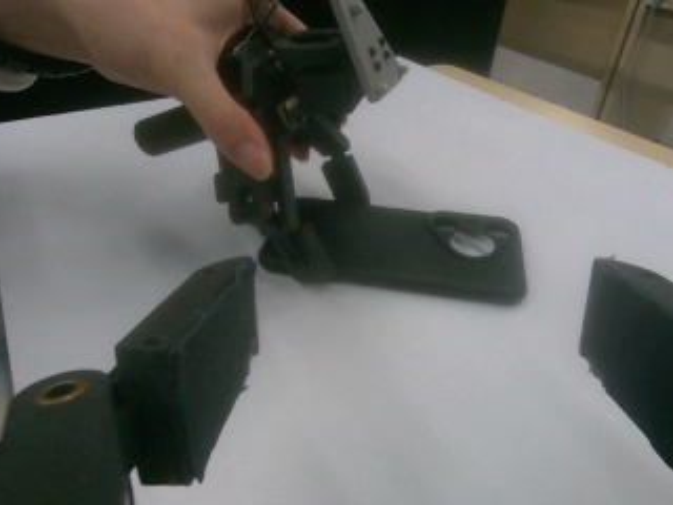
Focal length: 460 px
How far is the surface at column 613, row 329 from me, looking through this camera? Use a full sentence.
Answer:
The camera sees the surface at column 613, row 329 at a depth of 3.4 in.
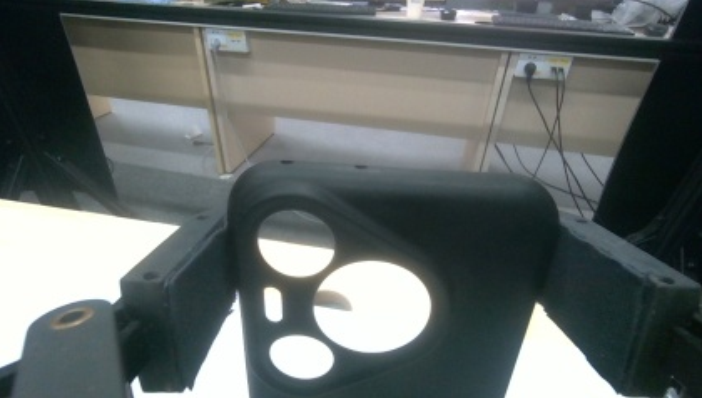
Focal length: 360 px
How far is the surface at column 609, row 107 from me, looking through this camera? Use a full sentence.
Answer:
The camera sees the surface at column 609, row 107 at a depth of 50.8 in.
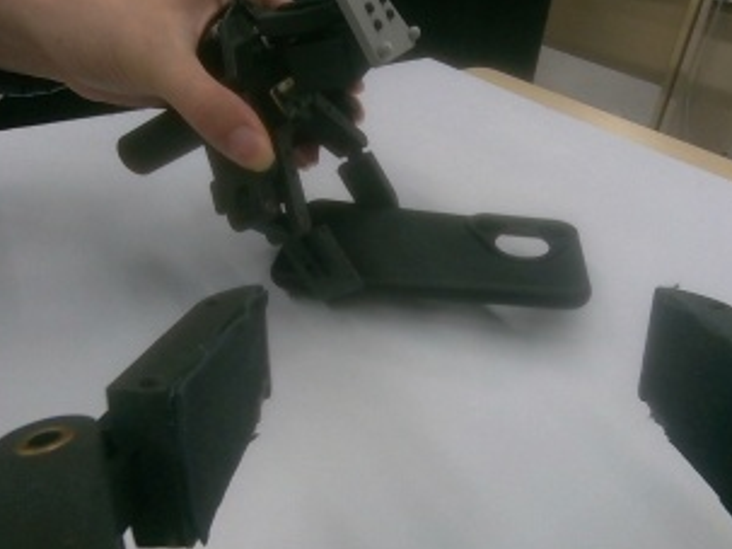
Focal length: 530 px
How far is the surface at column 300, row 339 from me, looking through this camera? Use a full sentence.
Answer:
The camera sees the surface at column 300, row 339 at a depth of 10.6 in.
